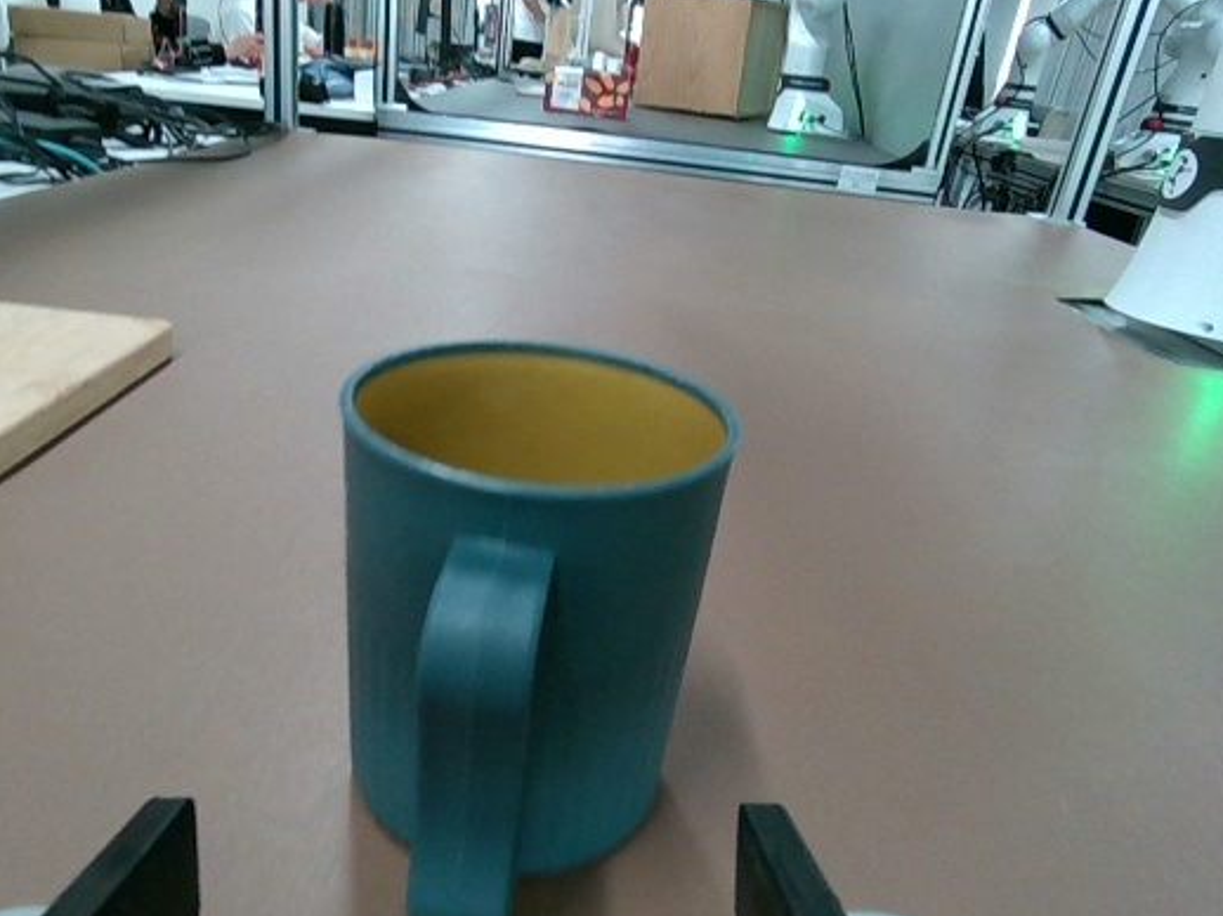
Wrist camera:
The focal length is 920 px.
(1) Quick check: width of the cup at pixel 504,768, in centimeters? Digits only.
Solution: 7
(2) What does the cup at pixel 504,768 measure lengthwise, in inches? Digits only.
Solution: 5
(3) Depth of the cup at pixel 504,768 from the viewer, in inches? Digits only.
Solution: 6
